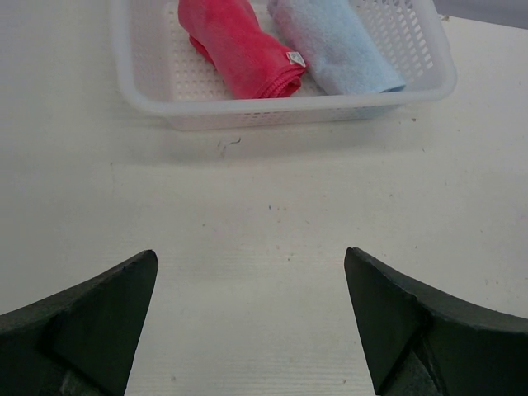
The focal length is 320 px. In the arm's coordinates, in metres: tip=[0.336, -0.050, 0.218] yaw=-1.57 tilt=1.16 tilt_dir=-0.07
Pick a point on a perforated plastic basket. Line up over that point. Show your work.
Perforated plastic basket: pixel (167, 82)
Where the gripper would land: (228, 282)
Gap right in the image ~ -0.084 m
Gap up in the image ~ 0.235 m
Image right, in the arm's axes = (cos(yaw), sin(yaw)) = (cos(-1.57), sin(-1.57)) = (0.001, -1.000)
Image up, in the arm's axes = (-sin(yaw), cos(yaw)) = (1.000, 0.001)
Move = gap right * image right + gap up * image up = -0.084 * (0.001, -1.000) + 0.235 * (1.000, 0.001) = (0.235, 0.084) m
Target = tip + move = (0.336, -0.050) + (0.235, 0.084) = (0.571, 0.034) m
Distance to move = sqrt(0.235**2 + 0.084**2) = 0.250 m
Already lined up (within 0.02 m)? 0.250 >= 0.02, so no
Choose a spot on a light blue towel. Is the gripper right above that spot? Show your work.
Light blue towel: pixel (323, 29)
Where the gripper would land: (228, 282)
Gap right in the image ~ 0.097 m
Gap up in the image ~ 0.288 m
Image right, in the arm's axes = (cos(yaw), sin(yaw)) = (cos(-1.57), sin(-1.57)) = (0.001, -1.000)
Image up, in the arm's axes = (-sin(yaw), cos(yaw)) = (1.000, 0.001)
Move = gap right * image right + gap up * image up = 0.097 * (0.001, -1.000) + 0.288 * (1.000, 0.001) = (0.288, -0.097) m
Target = tip + move = (0.336, -0.050) + (0.288, -0.097) = (0.624, -0.147) m
Distance to move = sqrt(0.288**2 + (-0.097)**2) = 0.304 m
Lined up (within 0.02 m)? 0.304 >= 0.02, so no
